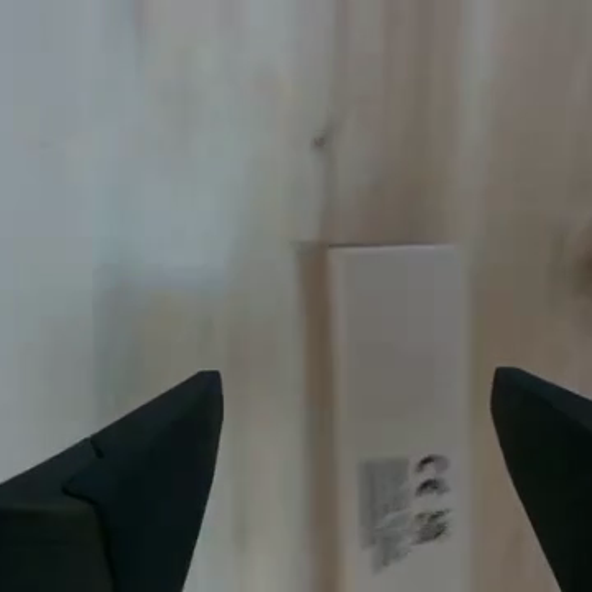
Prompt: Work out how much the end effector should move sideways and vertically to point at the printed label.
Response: right 0.008 meters, then down 0.033 meters

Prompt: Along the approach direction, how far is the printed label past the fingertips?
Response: 0.005 meters

